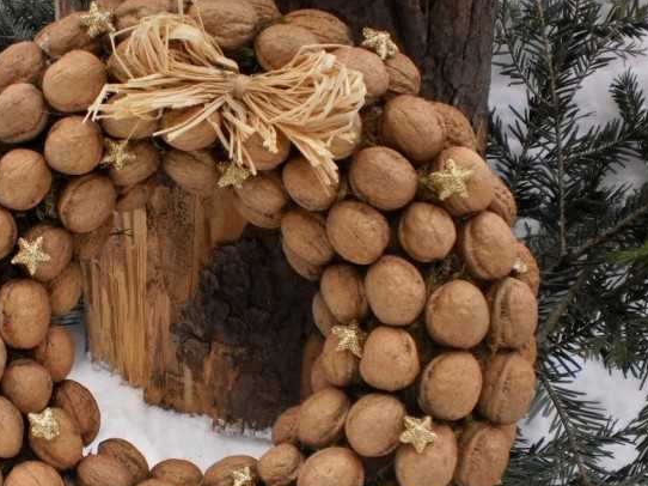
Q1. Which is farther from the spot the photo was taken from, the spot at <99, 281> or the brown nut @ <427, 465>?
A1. The spot at <99, 281>.

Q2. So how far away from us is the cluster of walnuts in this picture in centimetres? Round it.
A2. Around 83 cm.

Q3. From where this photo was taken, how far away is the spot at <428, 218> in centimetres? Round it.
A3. Around 80 cm.

